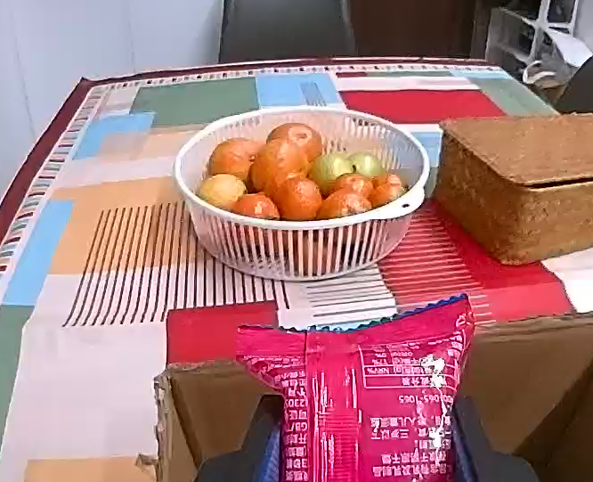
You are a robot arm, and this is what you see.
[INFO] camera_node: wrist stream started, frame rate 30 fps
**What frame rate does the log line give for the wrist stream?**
30 fps

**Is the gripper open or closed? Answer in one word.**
Closed

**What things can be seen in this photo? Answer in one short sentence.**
There is a pink packet, a cardboard box, a white basket of fruit and a woven brown box on a table with a patterned cloth.

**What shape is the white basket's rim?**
Round, slightly oval

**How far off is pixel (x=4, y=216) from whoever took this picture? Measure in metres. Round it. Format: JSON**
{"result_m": 0.61}

